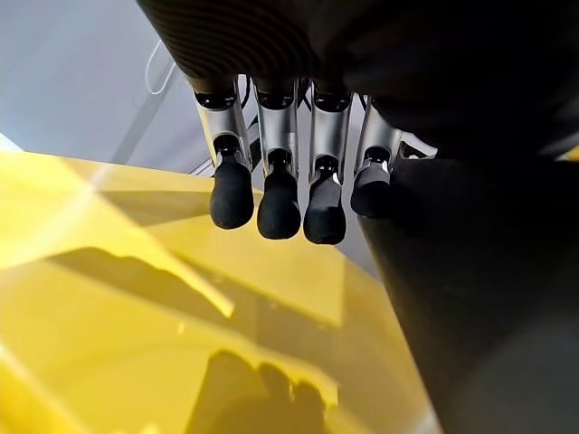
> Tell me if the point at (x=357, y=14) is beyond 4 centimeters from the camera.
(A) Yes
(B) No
(A) Yes
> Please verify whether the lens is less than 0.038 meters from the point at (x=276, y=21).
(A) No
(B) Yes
(A) No
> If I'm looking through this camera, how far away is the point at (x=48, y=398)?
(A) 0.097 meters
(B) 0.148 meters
(A) 0.097 meters
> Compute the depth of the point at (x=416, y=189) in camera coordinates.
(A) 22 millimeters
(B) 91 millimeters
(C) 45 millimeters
(B) 91 millimeters
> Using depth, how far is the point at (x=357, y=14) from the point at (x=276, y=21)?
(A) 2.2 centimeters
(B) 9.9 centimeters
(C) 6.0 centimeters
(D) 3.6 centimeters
(A) 2.2 centimeters
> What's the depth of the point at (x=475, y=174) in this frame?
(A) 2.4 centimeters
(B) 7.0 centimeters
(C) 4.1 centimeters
(B) 7.0 centimeters
